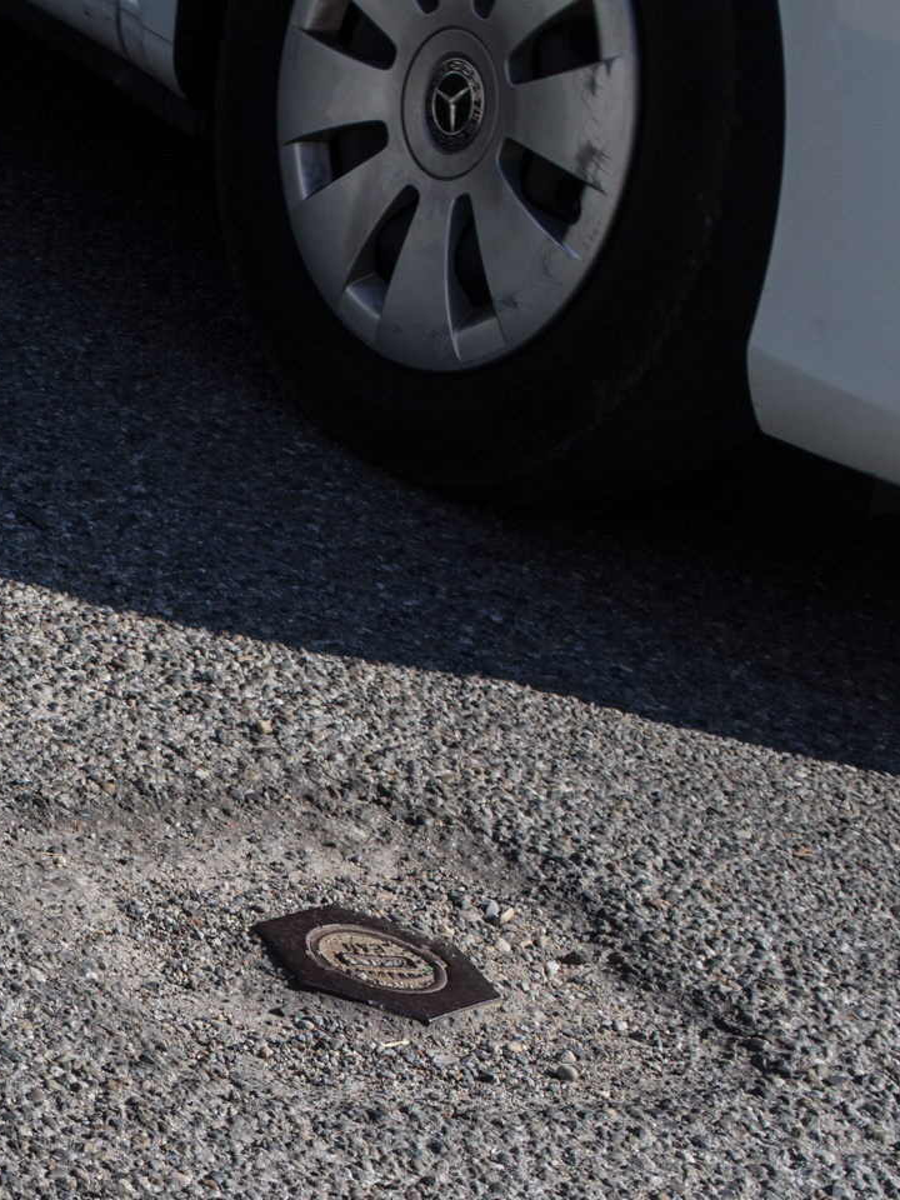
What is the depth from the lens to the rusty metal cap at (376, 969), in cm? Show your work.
Opposite edges: (253, 925), (499, 999)
Actual size across the line of sight ≈ 16.7 cm
Size in pixels = sqrt((499 - 253)^2 + (999 - 925)^2) = 257 px
Focal length ≈ 4240 px
Distance from the camera = focal length * actual size / size in pixels = 4240 * 16.7 / 257 = 275.5 cm
